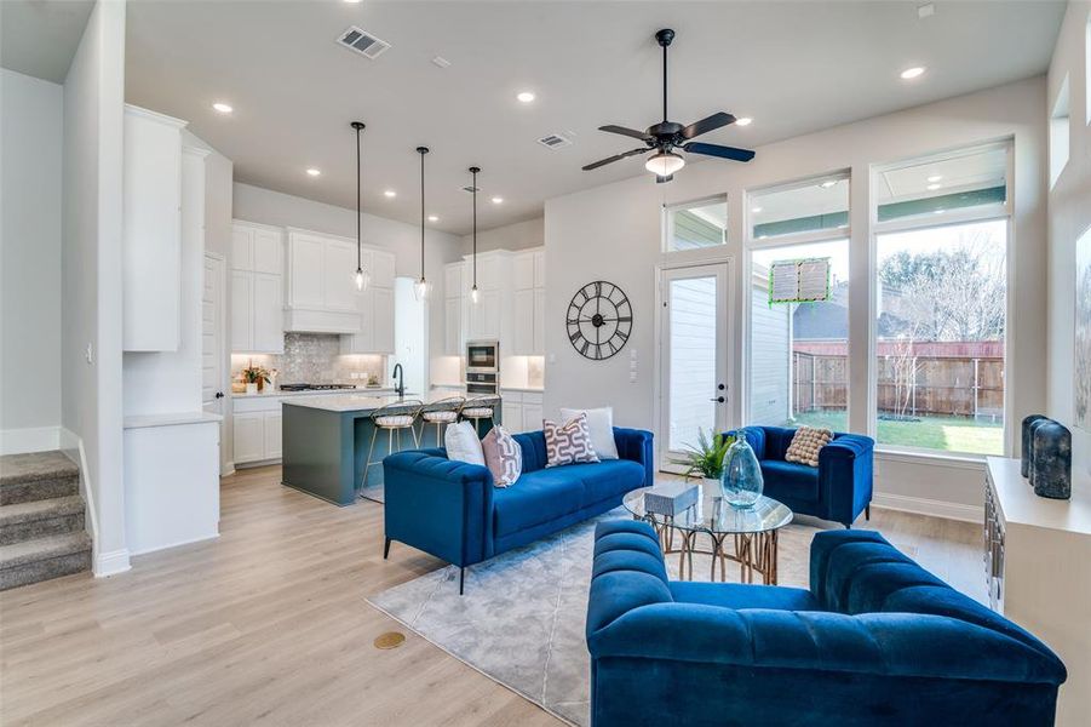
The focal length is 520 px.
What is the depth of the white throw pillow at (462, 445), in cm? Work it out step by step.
Edges: (464, 420), (464, 463)
Real span ≈ 28.1 cm
Apparent span = 463 − 420 = 43 px
Distance from the camera = focal length × real span / apparent span = 520 × 28.1 / 43 = 339.8 cm
